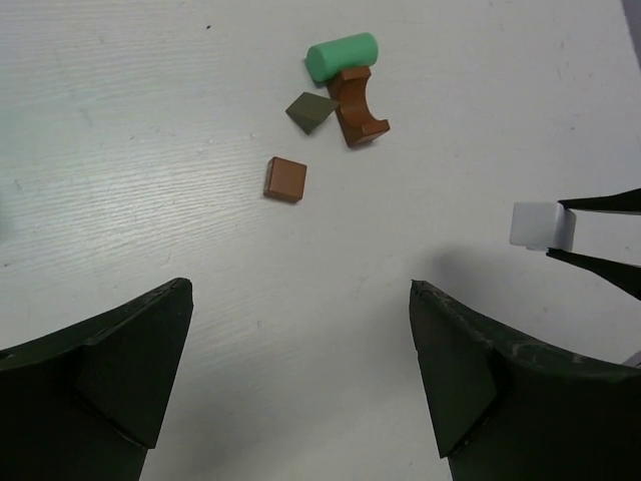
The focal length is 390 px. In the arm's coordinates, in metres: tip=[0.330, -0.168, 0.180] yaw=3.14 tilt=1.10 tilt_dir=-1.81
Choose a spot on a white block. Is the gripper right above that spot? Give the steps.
White block: at (542, 224)
Spot straight below the gripper: (215, 298)
Error right in the picture ≈ 0.191 m
Error up in the picture ≈ 0.048 m
Picture right, in the arm's axes = (cos(yaw), sin(yaw)) = (cos(3.14), sin(3.14)) = (-1.000, 0.002)
Picture up, in the arm's axes = (-sin(yaw), cos(yaw)) = (-0.002, -1.000)
Move = error right · picture right + error up · picture up = 0.191 · (-1.000, 0.002) + 0.048 · (-0.002, -1.000) = (-0.191, -0.048) m
New position = tip + move = (0.330, -0.168) + (-0.191, -0.048) = (0.139, -0.216) m
Distance to move = √((-0.191)² + (-0.048)²) = 0.197 m
Lined up (within 0.02 m)? 0.197 ≥ 0.02, so no
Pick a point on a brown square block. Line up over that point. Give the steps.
Brown square block: at (285, 174)
Spot straight below the gripper: (215, 298)
Error right in the picture ≈ 0.048 m
Error up in the picture ≈ 0.098 m
Picture right, in the arm's axes = (cos(yaw), sin(yaw)) = (cos(3.14), sin(3.14)) = (-1.000, 0.002)
Picture up, in the arm's axes = (-sin(yaw), cos(yaw)) = (-0.002, -1.000)
Move = error right · picture right + error up · picture up = 0.048 · (-1.000, 0.002) + 0.098 · (-0.002, -1.000) = (-0.048, -0.098) m
New position = tip + move = (0.330, -0.168) + (-0.048, -0.098) = (0.282, -0.266) m
Distance to move = √((-0.048)² + (-0.098)²) = 0.109 m
Lined up before the move (within 0.02 m)? 0.109 ≥ 0.02, so no
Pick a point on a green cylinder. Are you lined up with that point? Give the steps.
Green cylinder: at (357, 50)
Spot straight below the gripper: (215, 298)
Error right in the picture ≈ 0.104 m
Error up in the picture ≈ 0.211 m
Picture right, in the arm's axes = (cos(yaw), sin(yaw)) = (cos(3.14), sin(3.14)) = (-1.000, 0.002)
Picture up, in the arm's axes = (-sin(yaw), cos(yaw)) = (-0.002, -1.000)
Move = error right · picture right + error up · picture up = 0.104 · (-1.000, 0.002) + 0.211 · (-0.002, -1.000) = (-0.104, -0.211) m
New position = tip + move = (0.330, -0.168) + (-0.104, -0.211) = (0.226, -0.379) m
Distance to move = √((-0.104)² + (-0.211)²) = 0.235 m
Lined up (within 0.02 m)? 0.235 ≥ 0.02, so no
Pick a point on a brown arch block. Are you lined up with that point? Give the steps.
Brown arch block: at (359, 127)
Spot straight below the gripper: (215, 298)
Error right in the picture ≈ 0.109 m
Error up in the picture ≈ 0.145 m
Picture right, in the arm's axes = (cos(yaw), sin(yaw)) = (cos(3.14), sin(3.14)) = (-1.000, 0.002)
Picture up, in the arm's axes = (-sin(yaw), cos(yaw)) = (-0.002, -1.000)
Move = error right · picture right + error up · picture up = 0.109 · (-1.000, 0.002) + 0.145 · (-0.002, -1.000) = (-0.109, -0.145) m
New position = tip + move = (0.330, -0.168) + (-0.109, -0.145) = (0.221, -0.313) m
Distance to move = √((-0.109)² + (-0.145)²) = 0.181 m
Lined up (within 0.02 m)? 0.181 ≥ 0.02, so no
